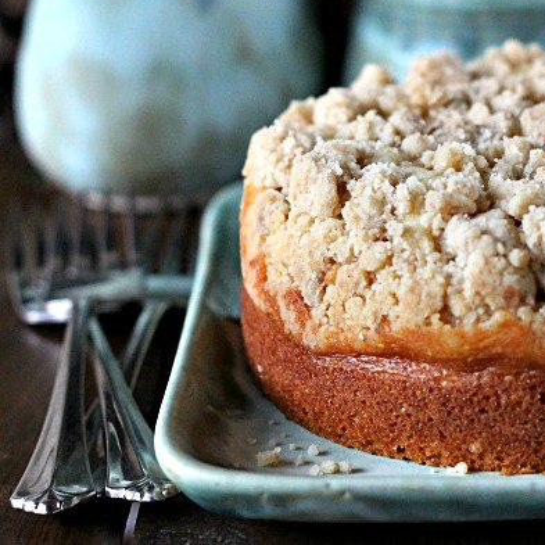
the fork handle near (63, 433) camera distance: 20 inches
